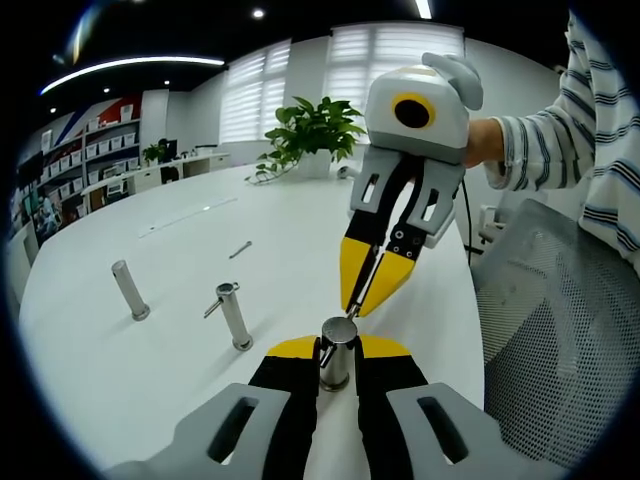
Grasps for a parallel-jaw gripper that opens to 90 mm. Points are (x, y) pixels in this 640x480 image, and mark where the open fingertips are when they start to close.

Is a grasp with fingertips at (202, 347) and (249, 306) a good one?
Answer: Yes

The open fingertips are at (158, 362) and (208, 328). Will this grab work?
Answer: No

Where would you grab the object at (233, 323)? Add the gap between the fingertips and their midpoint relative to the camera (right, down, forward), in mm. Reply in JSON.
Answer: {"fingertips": [[201, 342], [249, 308]], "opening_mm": 50, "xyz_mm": [-81, 60, 136]}

